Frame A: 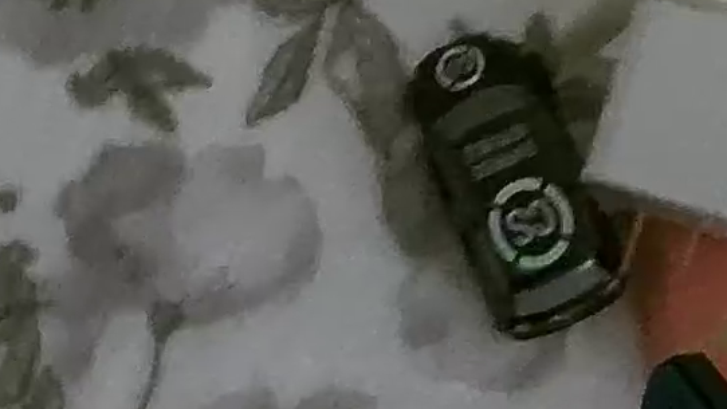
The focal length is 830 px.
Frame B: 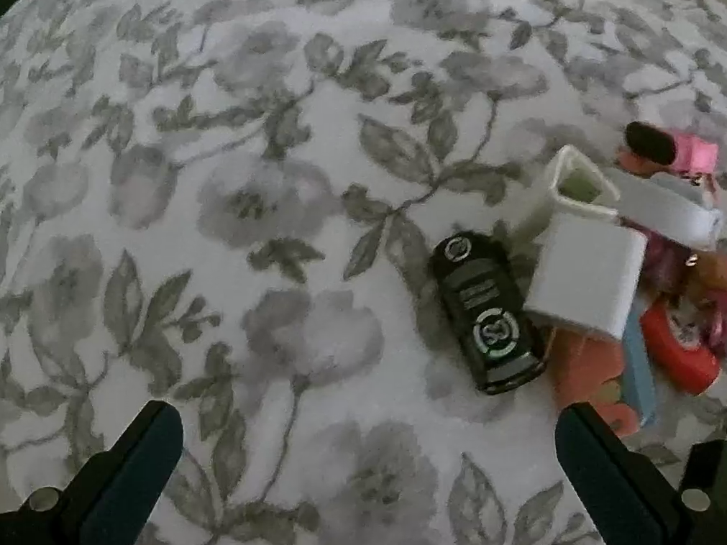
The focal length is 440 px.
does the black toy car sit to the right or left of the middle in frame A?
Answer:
right
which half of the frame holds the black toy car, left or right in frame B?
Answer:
right
